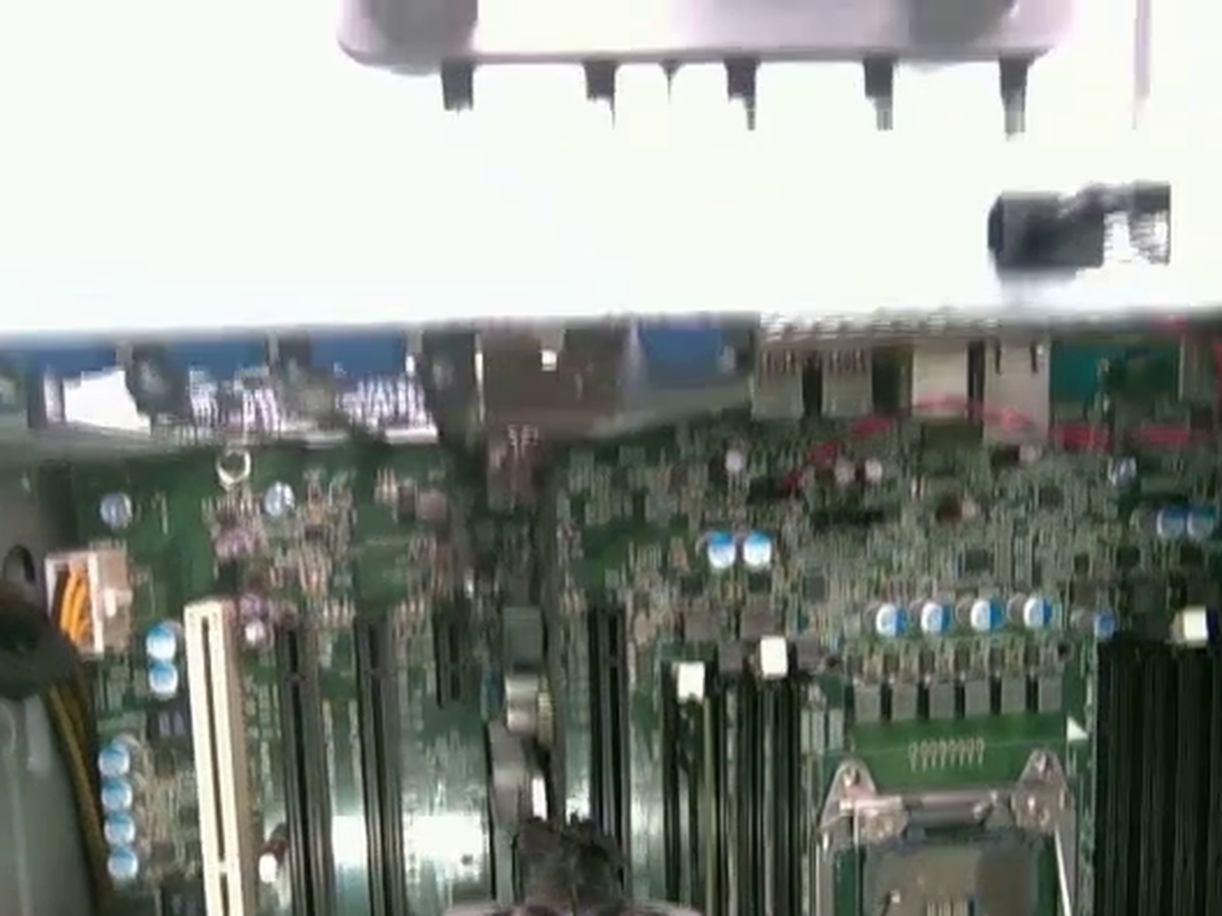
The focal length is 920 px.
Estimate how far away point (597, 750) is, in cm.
24.3
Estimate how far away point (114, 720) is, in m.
0.239
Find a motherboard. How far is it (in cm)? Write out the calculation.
Position in the image: (794, 627)
Opposite edges: (98, 680), (1097, 680)
Apparent size = 1097 − 98 = 999 px
Real size ≈ 27.4 cm
Depth = focal length × real size / apparent size = 920 × 27.4 / 999 = 25.2 cm
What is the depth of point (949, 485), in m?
0.246
